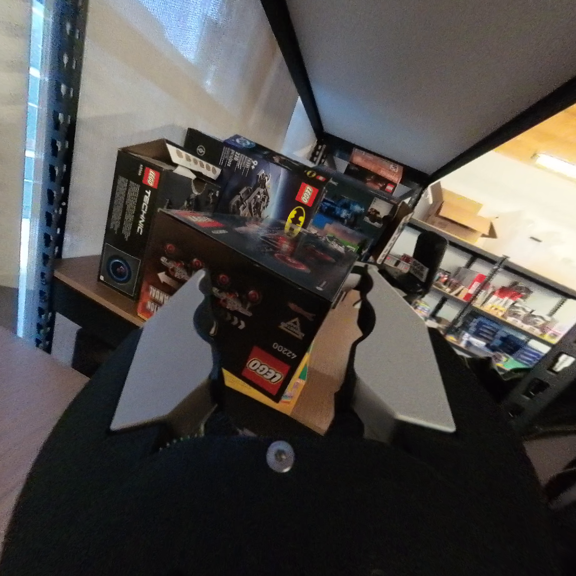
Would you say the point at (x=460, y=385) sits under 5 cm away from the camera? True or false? False
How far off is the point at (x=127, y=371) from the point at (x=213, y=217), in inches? My estimate is 6.0 in.
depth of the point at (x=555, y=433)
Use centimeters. The depth is 34.4 cm.
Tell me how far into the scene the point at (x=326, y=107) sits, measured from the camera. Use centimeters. 96.8 cm from the camera.
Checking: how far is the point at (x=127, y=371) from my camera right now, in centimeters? Estimated at 7.3 cm.
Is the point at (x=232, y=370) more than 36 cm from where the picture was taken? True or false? False
